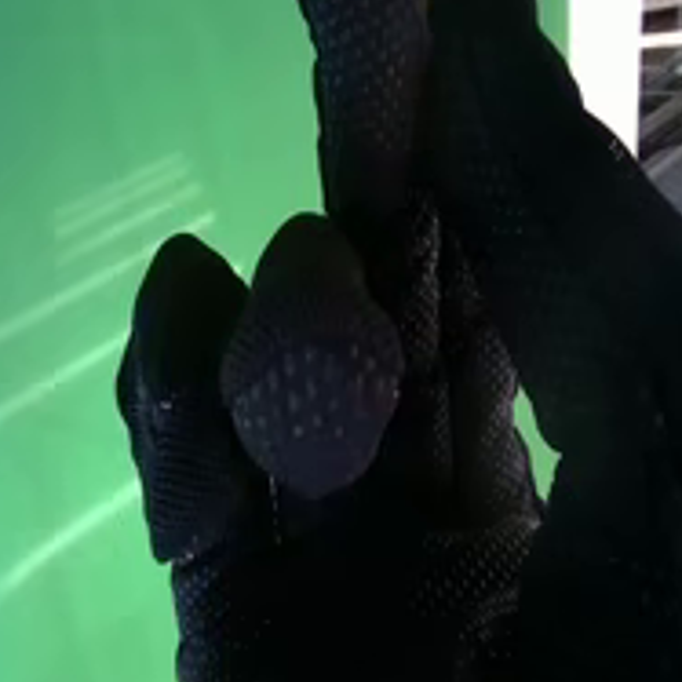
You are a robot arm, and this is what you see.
<question>Not the pixel distance, the real one: how far is the spot at pixel column 136, row 173 from the spot at pixel column 122, row 479 in centimeters? Roughly is fine.</question>
<answer>around 29 cm</answer>
<question>When you look at this photo, can you tell me which of the two, the spot at pixel column 122, row 479 or the spot at pixel column 12, row 184, is positioned farther away from the camera that took it?</question>
<answer>the spot at pixel column 122, row 479</answer>
<question>Please give distance of the spot at pixel column 16, row 523 from the spot at pixel column 45, row 392. Give it in centimeters. Roughly is fine.</question>
<answer>around 13 cm</answer>
<question>The spot at pixel column 45, row 392 — depth in centimeters? Roughly is fine.</question>
<answer>around 64 cm</answer>
<question>Less than 100 cm between the lens and the spot at pixel column 311, row 169?</question>
<answer>yes</answer>
<question>Any idea how far the spot at pixel column 158, row 169 is from the spot at pixel column 311, row 169 in centimeters? Roughly is fine.</question>
<answer>around 25 cm</answer>
<question>Give me the depth of the spot at pixel column 136, row 173. Give it in centimeters. Roughly is fine.</question>
<answer>around 63 cm</answer>
<question>Compute the depth of the spot at pixel column 158, row 169 in camera coordinates. Give it in centimeters. Roughly is fine.</question>
<answer>around 64 cm</answer>
